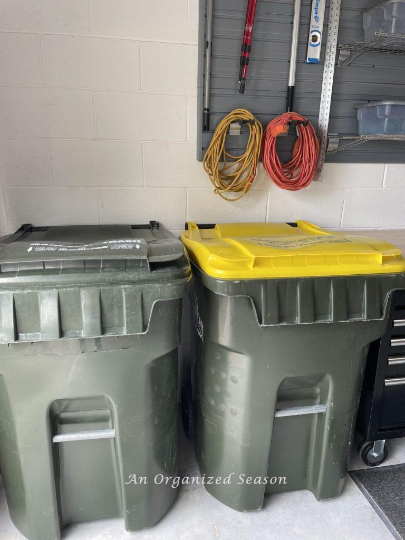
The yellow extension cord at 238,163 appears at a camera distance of 2.2 metres.
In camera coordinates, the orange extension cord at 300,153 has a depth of 2.1 metres.
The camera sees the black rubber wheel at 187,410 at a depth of 2.2 metres.
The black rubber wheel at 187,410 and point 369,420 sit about 0.8 metres from each other.
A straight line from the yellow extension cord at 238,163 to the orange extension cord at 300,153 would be 0.3 metres long.
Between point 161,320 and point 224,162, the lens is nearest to point 161,320.
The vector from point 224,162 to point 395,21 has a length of 0.9 metres.
